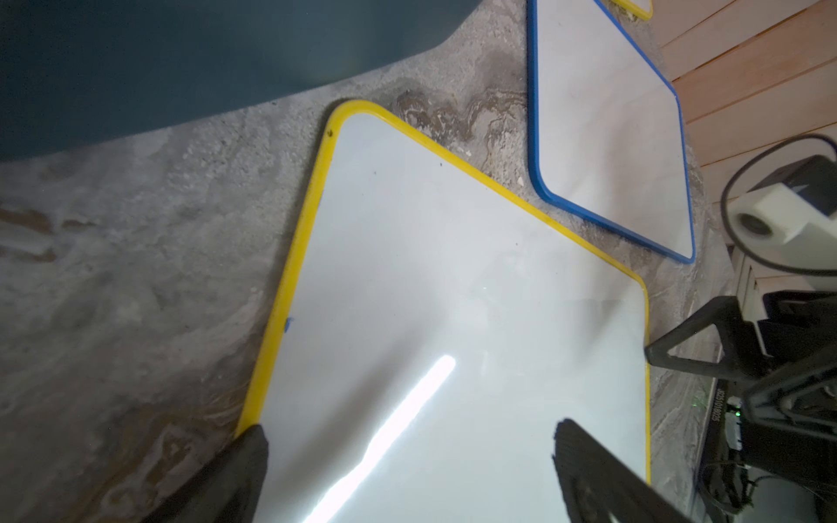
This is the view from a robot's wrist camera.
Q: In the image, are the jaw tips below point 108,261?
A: Yes
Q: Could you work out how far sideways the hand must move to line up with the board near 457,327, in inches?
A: 1.0 inches right
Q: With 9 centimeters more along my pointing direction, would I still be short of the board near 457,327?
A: No
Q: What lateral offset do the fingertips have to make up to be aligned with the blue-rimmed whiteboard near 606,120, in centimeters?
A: 17.6 centimeters right
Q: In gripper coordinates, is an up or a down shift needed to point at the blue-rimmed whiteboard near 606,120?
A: Up
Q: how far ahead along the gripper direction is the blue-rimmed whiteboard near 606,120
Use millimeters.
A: 228 millimeters
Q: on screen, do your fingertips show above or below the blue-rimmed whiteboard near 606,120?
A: Below
